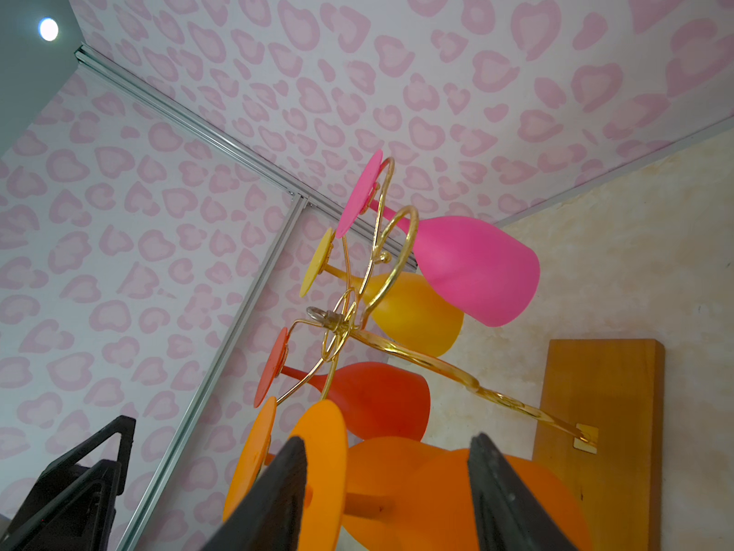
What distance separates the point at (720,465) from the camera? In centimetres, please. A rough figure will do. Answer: 24 cm
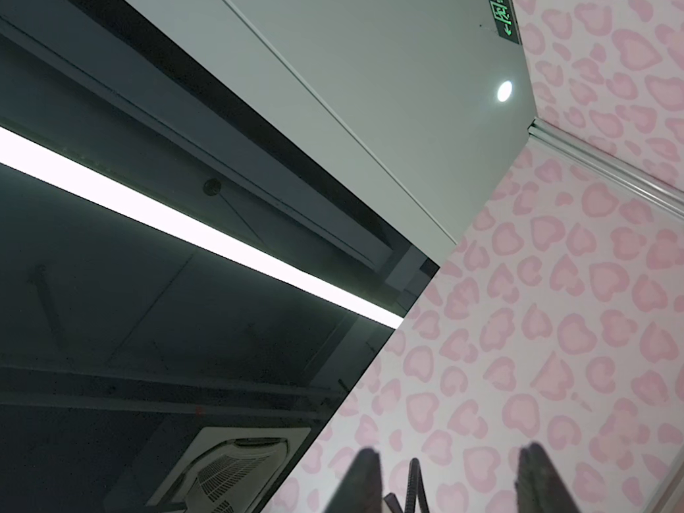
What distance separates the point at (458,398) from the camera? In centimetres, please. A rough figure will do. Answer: 86 cm
